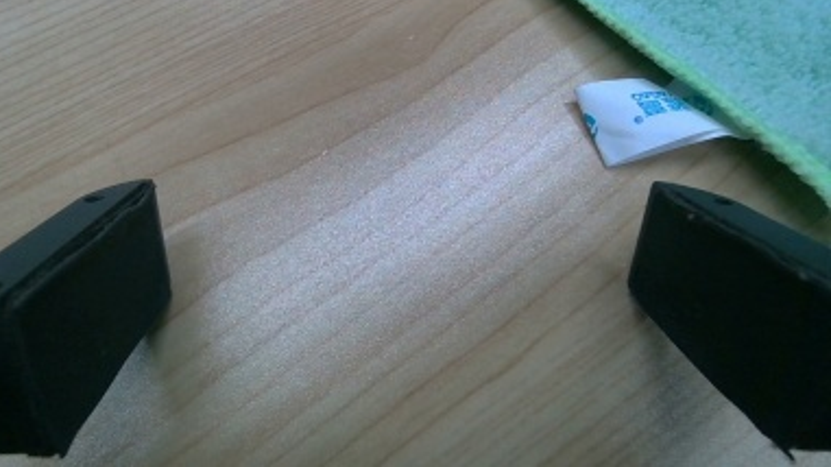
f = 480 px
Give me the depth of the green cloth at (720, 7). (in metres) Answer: The camera is 0.122 m from the green cloth at (720, 7).
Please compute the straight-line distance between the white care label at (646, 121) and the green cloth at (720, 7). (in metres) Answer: I get 0.048 m.
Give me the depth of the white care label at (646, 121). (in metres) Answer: Its depth is about 0.105 m.
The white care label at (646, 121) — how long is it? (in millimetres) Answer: Roughly 31 mm.
